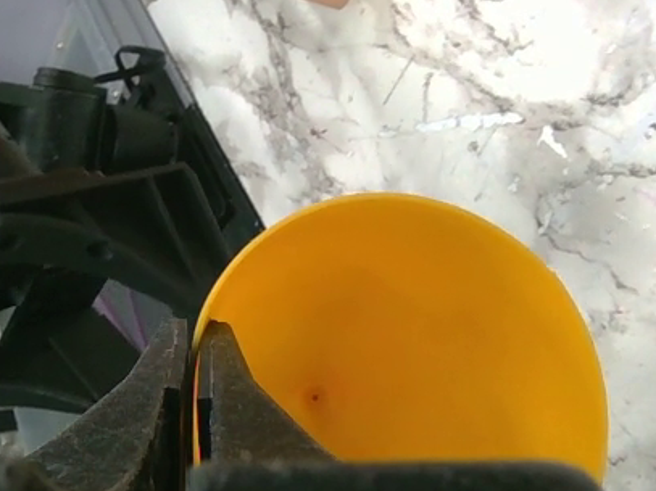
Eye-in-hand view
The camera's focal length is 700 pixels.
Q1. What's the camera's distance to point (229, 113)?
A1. approximately 51.4 cm

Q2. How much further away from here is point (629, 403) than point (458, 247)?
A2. approximately 14.5 cm

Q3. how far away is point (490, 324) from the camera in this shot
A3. approximately 16.4 cm

